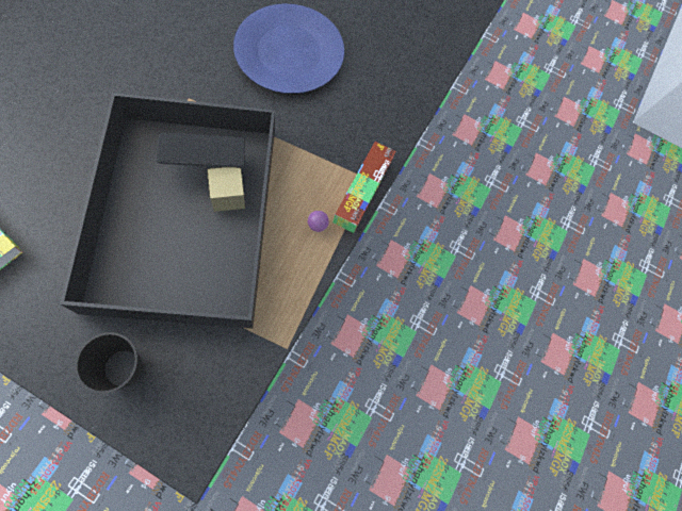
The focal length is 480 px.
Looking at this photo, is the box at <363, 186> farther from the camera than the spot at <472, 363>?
No.
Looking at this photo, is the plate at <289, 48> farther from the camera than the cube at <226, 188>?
Yes.
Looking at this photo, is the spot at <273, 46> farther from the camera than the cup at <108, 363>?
Yes.
